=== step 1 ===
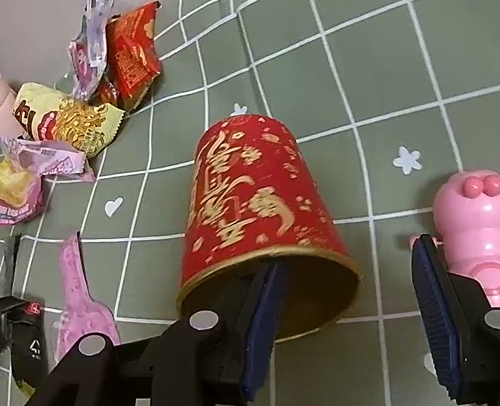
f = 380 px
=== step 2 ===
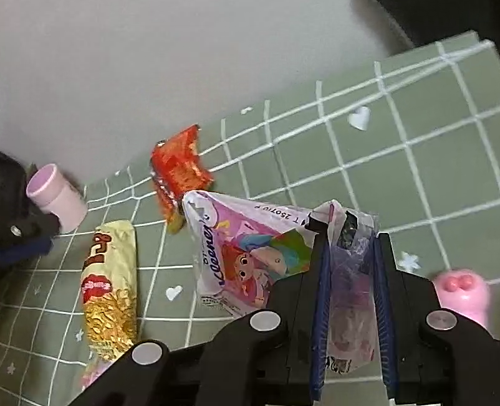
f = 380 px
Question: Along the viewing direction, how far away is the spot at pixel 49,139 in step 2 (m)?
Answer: 0.419

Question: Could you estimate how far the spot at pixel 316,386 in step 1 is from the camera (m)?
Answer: 0.152

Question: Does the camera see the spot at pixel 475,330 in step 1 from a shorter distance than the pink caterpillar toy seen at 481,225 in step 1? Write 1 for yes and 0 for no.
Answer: 1

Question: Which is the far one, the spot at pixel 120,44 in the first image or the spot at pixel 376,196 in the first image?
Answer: spot at pixel 120,44 in the first image

